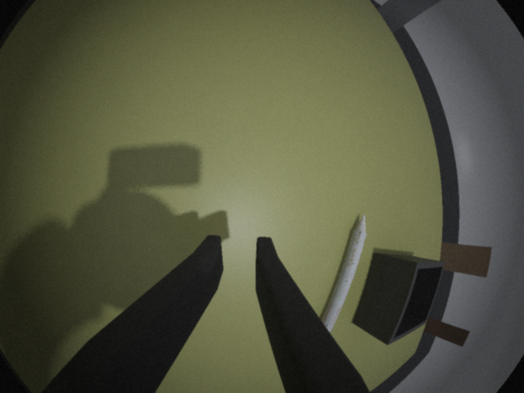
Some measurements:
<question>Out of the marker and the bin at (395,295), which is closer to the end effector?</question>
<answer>the marker</answer>
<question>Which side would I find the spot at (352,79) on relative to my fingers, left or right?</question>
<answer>right</answer>
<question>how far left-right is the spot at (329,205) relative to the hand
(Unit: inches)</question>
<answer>right: 3.1 inches</answer>
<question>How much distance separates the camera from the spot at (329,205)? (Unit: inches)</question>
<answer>7.1 inches</answer>
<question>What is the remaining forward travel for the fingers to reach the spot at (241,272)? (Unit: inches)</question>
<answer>2.0 inches</answer>
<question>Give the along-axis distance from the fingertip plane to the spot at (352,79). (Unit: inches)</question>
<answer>6.2 inches</answer>
